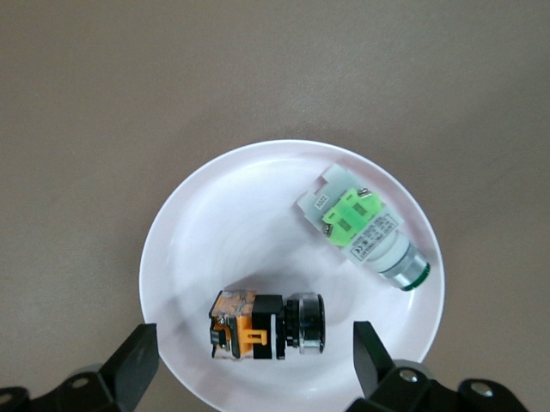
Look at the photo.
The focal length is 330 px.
Increasing the gripper's distance from the green switch seen at <365, 227> requires a lateral move to the left.
The vertical direction in the image that takes the gripper toward the green switch seen at <365, 227> is up.
Relative to the green switch seen at <365, 227>, the orange switch seen at <267, 325> is on the left in the image.
